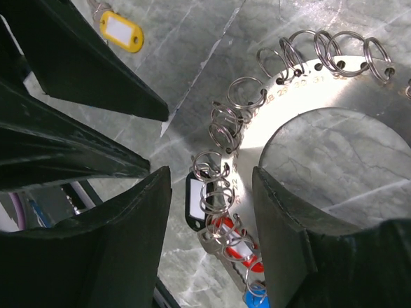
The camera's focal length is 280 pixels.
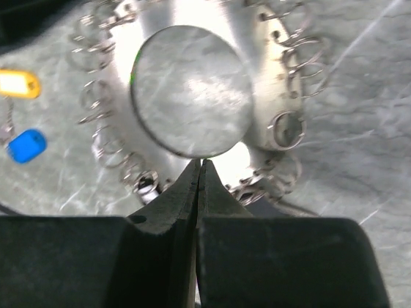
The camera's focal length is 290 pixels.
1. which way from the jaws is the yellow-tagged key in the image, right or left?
left
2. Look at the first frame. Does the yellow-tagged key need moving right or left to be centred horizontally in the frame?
right
